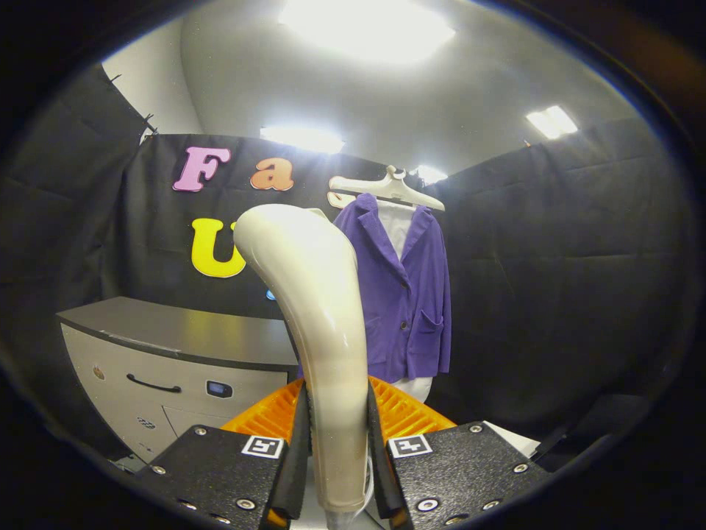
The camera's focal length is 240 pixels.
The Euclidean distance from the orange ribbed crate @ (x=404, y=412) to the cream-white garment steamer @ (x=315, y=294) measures 8 centimetres.
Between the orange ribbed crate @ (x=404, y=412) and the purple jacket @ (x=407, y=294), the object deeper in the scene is the purple jacket.
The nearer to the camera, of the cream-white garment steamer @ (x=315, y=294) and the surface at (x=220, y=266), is the cream-white garment steamer @ (x=315, y=294).
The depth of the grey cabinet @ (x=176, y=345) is 30 centimetres.
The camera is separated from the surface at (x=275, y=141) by 113 centimetres.
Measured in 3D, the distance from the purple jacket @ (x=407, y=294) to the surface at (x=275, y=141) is 116 centimetres.
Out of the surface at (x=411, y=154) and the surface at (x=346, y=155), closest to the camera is the surface at (x=346, y=155).
